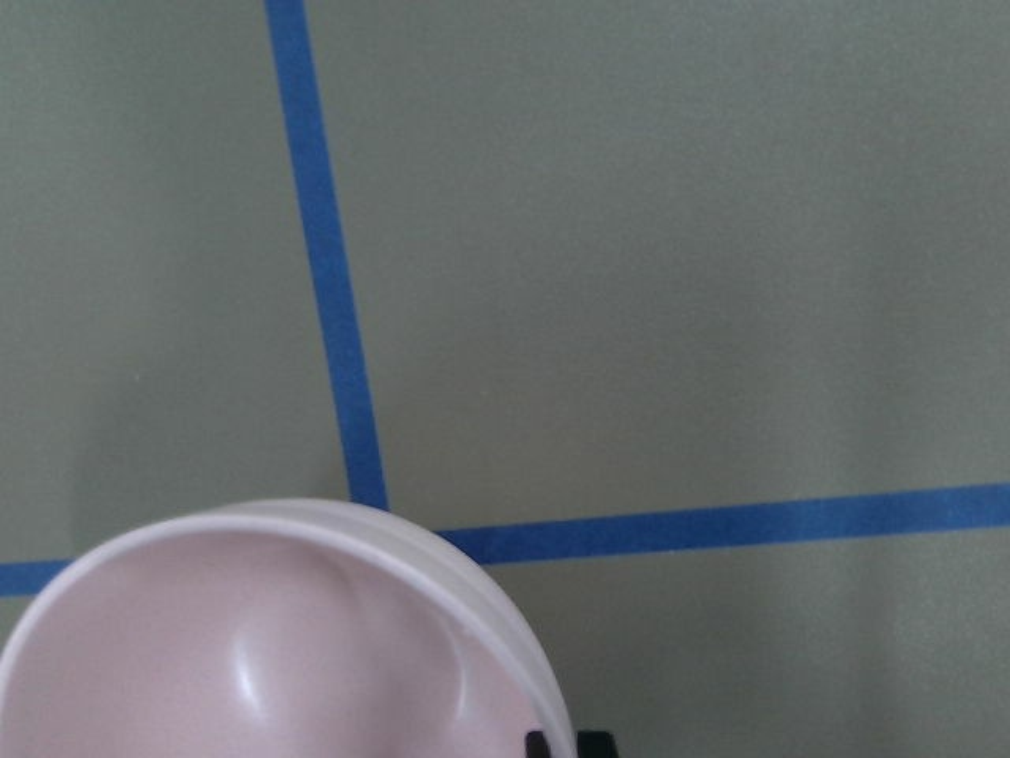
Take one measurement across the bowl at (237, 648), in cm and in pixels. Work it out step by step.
Real size ≈ 11.4 cm
Edge pixels: (14, 628), (531, 628)
Apparent size = 531 − 14 = 517 px
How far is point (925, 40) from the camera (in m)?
0.160
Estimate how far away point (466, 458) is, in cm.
18.7
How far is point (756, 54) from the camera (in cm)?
16.5
